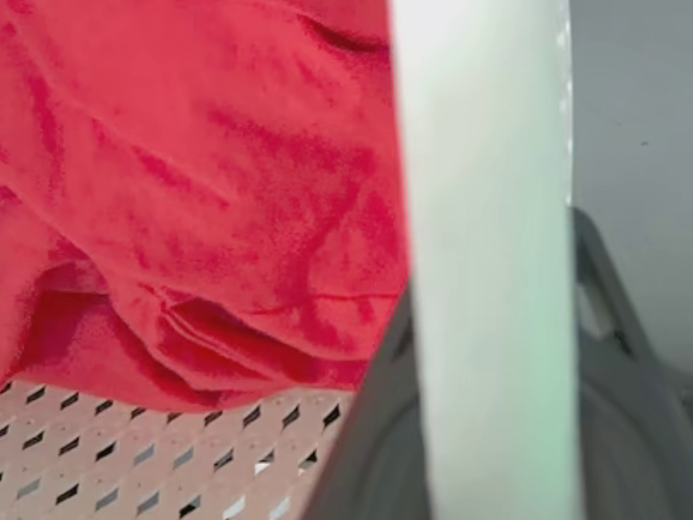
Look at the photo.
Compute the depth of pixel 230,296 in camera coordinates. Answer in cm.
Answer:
About 23.2 centimeters from the camera.
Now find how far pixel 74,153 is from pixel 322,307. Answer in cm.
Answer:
Roughly 7.9 centimeters in a straight line.
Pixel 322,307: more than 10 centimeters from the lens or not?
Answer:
yep
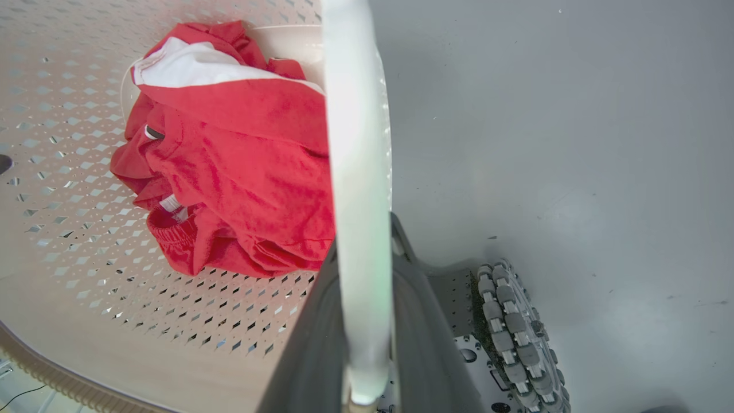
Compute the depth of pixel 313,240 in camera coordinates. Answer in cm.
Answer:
About 22.1 centimeters from the camera.
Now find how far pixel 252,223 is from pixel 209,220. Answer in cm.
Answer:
Roughly 5.1 centimeters in a straight line.
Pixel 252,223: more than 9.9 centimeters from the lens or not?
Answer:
yep
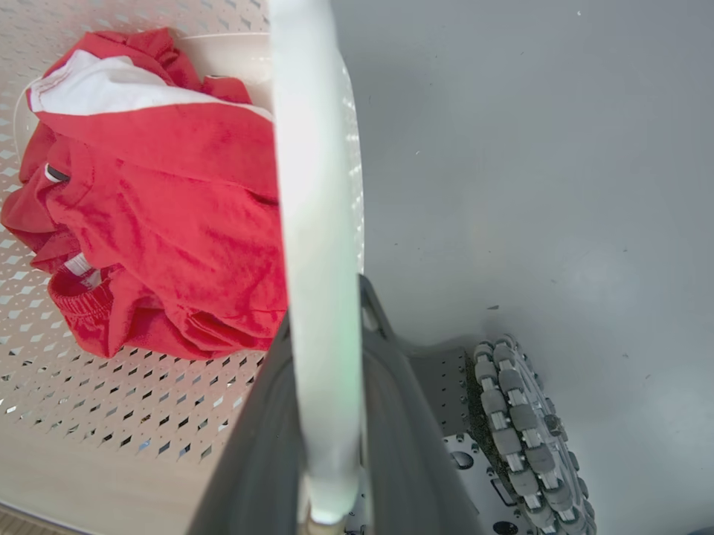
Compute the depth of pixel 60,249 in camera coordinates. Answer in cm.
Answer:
About 23.9 centimeters from the camera.
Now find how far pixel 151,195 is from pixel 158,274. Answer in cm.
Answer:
Roughly 4.8 centimeters in a straight line.
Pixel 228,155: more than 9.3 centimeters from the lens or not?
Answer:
yep
